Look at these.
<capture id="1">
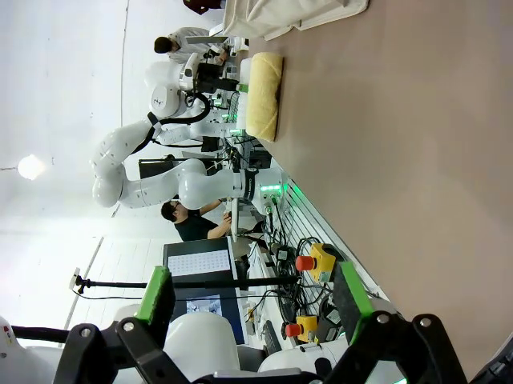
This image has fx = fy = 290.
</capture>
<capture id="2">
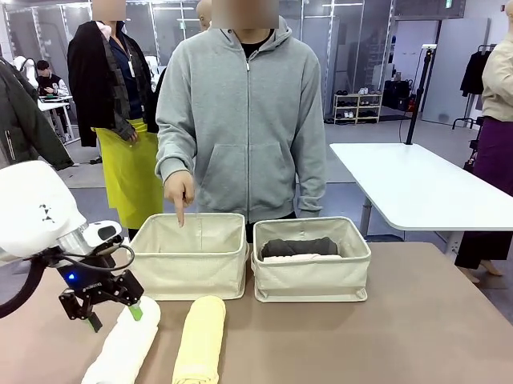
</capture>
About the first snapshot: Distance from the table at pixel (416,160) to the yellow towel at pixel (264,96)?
Around 0.49 m.
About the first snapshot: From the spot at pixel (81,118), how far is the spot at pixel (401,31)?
Around 5.98 m.
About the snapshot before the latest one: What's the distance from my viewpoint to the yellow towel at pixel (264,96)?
Around 0.67 m.
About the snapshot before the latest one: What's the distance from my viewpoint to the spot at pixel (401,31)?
Around 0.26 m.
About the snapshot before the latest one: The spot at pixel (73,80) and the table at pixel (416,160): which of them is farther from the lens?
The spot at pixel (73,80).
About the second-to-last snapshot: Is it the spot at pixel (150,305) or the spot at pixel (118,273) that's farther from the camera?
The spot at pixel (118,273).
